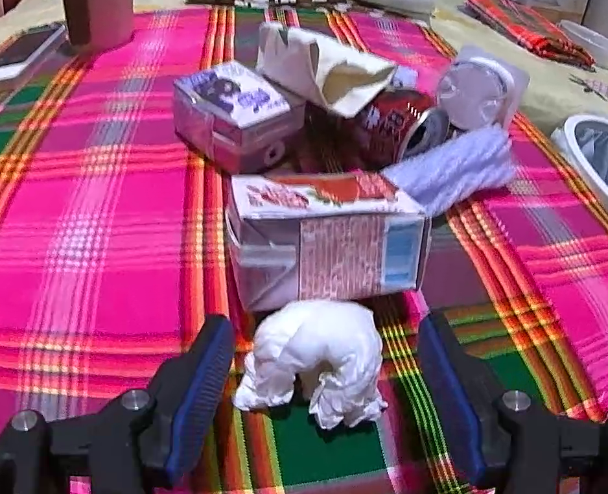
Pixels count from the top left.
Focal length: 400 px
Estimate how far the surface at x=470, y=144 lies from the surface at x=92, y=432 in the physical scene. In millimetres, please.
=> 219mm
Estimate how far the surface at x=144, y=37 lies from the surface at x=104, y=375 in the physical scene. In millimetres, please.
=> 362mm
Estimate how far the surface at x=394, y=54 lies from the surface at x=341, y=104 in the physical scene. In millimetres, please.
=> 226mm
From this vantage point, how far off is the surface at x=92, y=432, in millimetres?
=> 71mm
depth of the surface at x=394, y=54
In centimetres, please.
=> 37.6cm
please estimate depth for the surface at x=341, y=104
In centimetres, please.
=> 20.3cm
